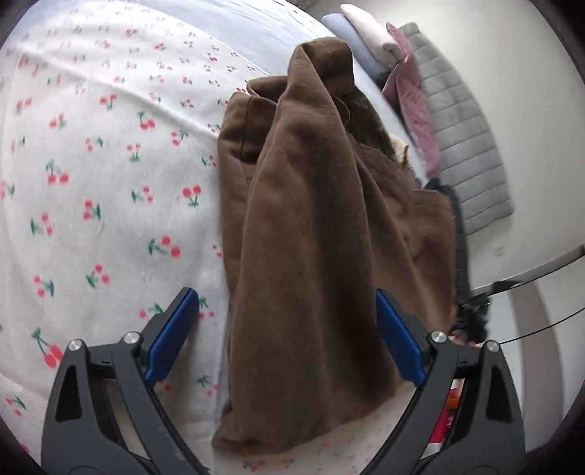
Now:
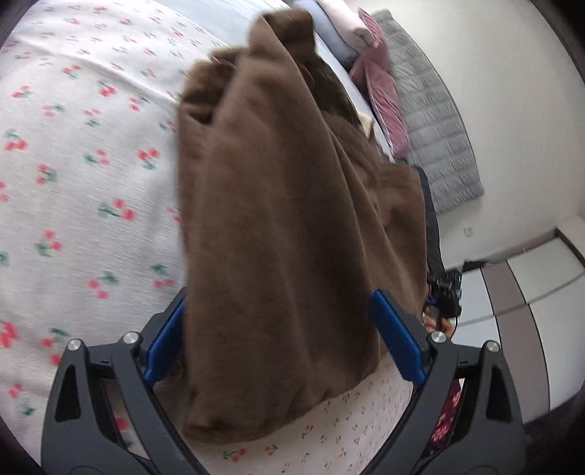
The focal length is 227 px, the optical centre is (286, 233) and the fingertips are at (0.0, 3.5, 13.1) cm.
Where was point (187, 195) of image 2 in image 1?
[229, 236]
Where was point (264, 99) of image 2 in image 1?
[302, 149]
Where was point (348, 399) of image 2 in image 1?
[365, 421]
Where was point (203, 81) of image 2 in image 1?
[240, 116]
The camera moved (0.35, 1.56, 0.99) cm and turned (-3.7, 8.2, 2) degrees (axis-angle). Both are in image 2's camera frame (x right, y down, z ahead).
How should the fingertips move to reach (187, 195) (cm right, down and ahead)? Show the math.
Same point in image 1: (229, 236)
Lens distortion: too large to triangulate
Depth by eye ≈ 12.1 cm
Right of the camera ≈ -5.7 cm
Down from the camera ≈ -2.2 cm
From the fingertips = (right, down, depth) − fingertips = (-5.7, -2.2, 12.1) − (0.0, 3.5, 13.1) = (-5.7, -5.7, -1.0) cm
Between the fingers? no
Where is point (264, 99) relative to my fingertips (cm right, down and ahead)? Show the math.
Same point in image 1: (302, 149)
Lens distortion: too large to triangulate
Depth by eye ≈ 11.5 cm
Right of the camera ≈ -1.2 cm
Down from the camera ≈ -7.8 cm
From the fingertips = (right, down, depth) − fingertips = (-1.2, -7.8, 11.5) − (0.0, 3.5, 13.1) = (-1.2, -11.3, -1.6) cm
Between the fingers? no
